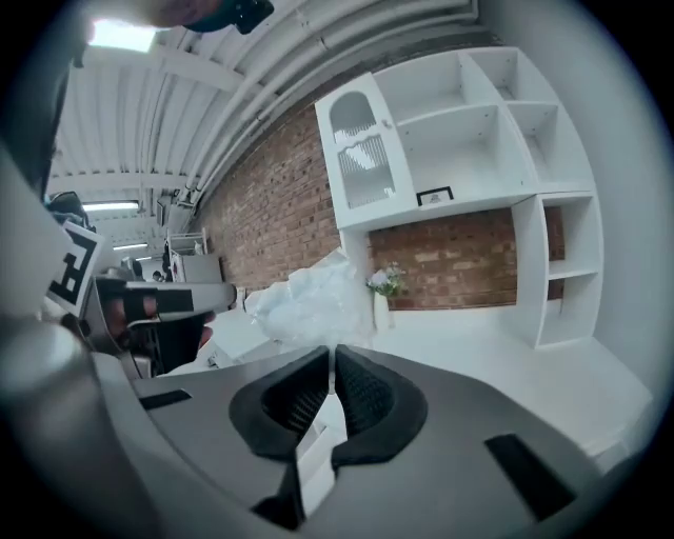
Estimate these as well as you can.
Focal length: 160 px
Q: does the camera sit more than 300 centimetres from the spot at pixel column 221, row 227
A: No
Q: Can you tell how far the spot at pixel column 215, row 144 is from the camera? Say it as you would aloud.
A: One hundred seventeen centimetres
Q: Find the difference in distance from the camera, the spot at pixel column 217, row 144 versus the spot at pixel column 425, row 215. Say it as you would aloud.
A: Sixty-three centimetres
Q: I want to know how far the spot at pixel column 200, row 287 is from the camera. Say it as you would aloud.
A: Eleven centimetres
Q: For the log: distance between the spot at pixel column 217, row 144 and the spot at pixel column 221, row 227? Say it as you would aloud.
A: One hundred four centimetres
